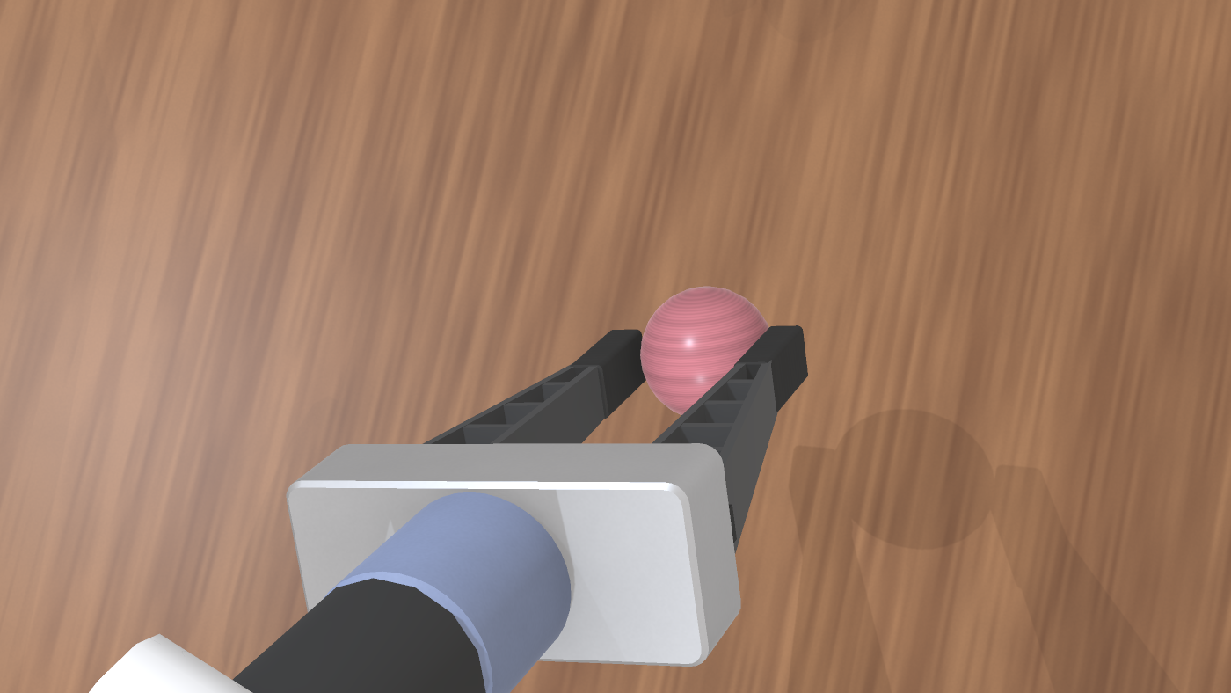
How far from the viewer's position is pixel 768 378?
56.9 centimetres

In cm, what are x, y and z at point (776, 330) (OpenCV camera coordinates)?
(4.4, -0.4, 59.9)

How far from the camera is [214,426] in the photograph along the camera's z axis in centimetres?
72.6

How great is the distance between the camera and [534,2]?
0.751 m

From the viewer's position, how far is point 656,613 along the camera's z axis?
46.8cm

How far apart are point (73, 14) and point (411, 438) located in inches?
7.40

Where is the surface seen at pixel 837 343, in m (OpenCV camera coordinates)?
(0.074, -0.001, 0.729)

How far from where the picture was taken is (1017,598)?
2.340ft

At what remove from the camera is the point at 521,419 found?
1.805 ft

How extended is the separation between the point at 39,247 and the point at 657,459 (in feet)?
1.110

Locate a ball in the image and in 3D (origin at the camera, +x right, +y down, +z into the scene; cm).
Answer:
(696, 343), at (2.2, -0.1, 59.6)

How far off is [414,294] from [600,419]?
0.159 meters

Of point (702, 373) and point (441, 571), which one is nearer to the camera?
point (441, 571)

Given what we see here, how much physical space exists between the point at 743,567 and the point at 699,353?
0.141 meters

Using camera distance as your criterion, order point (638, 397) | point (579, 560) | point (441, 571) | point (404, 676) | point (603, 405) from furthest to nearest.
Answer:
1. point (638, 397)
2. point (603, 405)
3. point (579, 560)
4. point (441, 571)
5. point (404, 676)

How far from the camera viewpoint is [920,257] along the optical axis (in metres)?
0.734

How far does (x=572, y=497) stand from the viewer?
46.6cm

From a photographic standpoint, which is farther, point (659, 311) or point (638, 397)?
point (638, 397)
